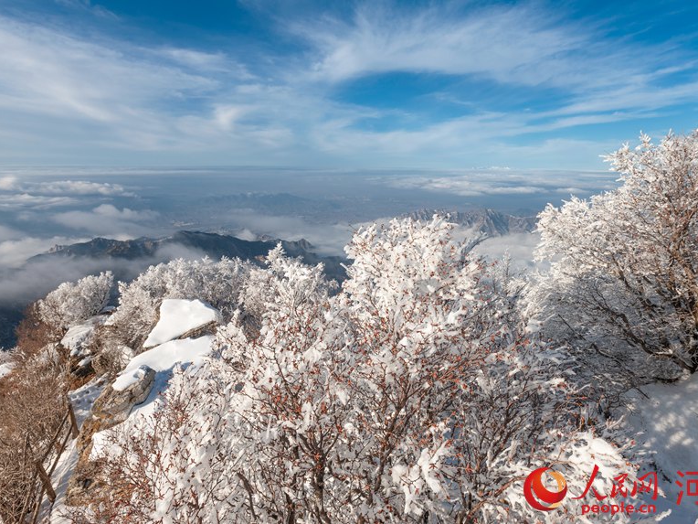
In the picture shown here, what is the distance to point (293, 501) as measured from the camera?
27.8 feet

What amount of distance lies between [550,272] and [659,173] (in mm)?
9428

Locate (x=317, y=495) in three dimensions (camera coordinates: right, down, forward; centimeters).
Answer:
(-68, 514, 760)

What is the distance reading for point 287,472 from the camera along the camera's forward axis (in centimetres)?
781

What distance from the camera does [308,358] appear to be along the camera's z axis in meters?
7.01

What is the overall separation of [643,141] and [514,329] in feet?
38.9

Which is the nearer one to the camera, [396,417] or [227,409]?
[396,417]

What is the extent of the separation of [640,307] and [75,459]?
35.0 metres

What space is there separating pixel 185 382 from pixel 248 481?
459cm

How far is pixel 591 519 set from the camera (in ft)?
22.9

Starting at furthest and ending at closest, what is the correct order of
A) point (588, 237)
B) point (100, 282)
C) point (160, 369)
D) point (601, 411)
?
point (100, 282), point (160, 369), point (588, 237), point (601, 411)

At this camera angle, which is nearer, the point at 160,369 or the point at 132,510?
the point at 132,510

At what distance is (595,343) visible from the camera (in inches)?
682

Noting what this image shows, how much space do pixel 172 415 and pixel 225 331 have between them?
9.60 feet

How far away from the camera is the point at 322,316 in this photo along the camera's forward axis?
350 inches

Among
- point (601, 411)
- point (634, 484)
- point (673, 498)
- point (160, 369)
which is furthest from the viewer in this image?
point (160, 369)

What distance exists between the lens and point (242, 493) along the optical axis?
8.99m

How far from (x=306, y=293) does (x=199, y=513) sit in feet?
22.2

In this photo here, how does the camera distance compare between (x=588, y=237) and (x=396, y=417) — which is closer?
(x=396, y=417)

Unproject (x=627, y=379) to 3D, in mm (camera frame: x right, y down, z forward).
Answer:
(12213, 5148, 14666)

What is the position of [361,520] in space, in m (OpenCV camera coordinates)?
(0.27, 5.49, 7.28)

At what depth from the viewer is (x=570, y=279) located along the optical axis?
1828cm

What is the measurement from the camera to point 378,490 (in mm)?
7665
